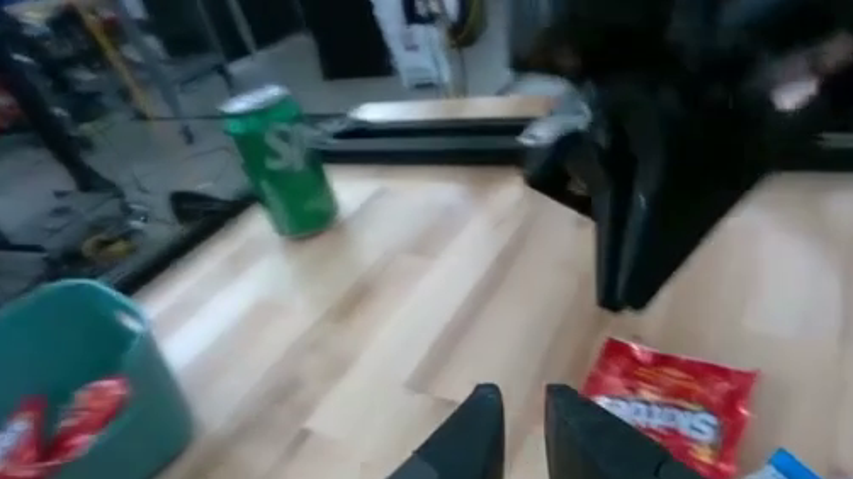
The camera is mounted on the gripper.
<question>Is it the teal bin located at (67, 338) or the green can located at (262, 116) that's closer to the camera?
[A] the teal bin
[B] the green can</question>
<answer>A</answer>
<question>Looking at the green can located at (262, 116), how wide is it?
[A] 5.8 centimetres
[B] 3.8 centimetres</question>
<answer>A</answer>
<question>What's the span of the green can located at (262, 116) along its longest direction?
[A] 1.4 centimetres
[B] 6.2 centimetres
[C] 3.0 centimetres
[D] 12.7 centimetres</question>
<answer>D</answer>
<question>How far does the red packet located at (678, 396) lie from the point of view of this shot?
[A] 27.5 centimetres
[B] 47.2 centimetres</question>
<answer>A</answer>
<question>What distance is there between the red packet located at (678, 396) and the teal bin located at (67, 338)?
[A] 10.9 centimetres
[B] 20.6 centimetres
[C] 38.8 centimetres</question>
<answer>C</answer>
